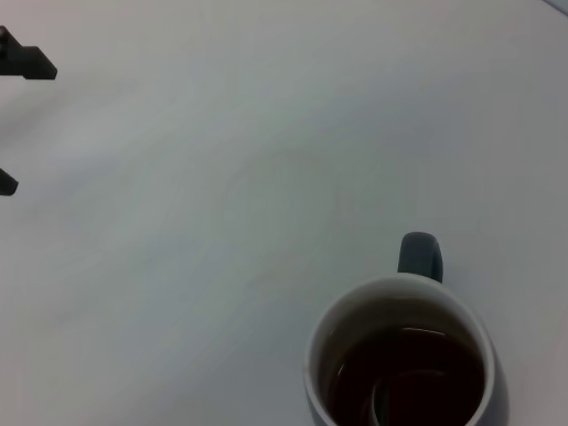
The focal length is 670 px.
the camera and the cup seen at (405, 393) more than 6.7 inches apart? Yes.
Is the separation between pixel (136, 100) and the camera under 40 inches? Yes.
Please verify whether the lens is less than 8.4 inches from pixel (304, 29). No.
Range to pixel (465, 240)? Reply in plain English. That's 15.3 inches.
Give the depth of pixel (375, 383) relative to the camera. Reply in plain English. Estimated at 13.7 inches.
